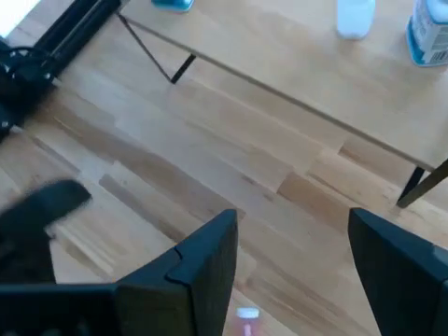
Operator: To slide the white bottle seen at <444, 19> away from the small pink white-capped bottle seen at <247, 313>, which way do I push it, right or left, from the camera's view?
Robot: right
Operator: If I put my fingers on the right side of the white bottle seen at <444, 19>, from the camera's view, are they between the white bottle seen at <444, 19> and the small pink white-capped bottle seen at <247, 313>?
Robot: no
